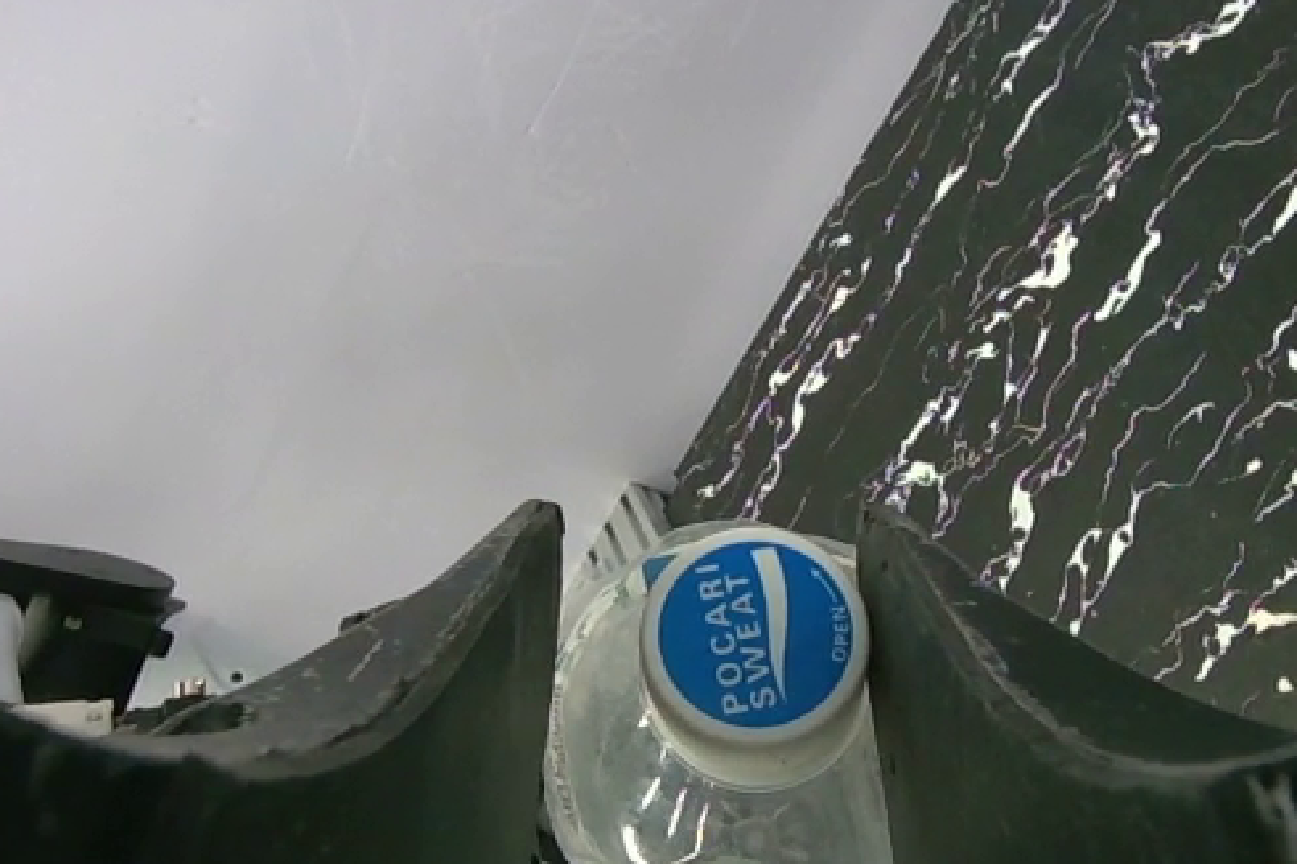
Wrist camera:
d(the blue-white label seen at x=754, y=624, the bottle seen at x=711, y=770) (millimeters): 19
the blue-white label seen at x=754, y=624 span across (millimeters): 24
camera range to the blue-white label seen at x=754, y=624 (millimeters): 130
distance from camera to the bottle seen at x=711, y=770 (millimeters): 129
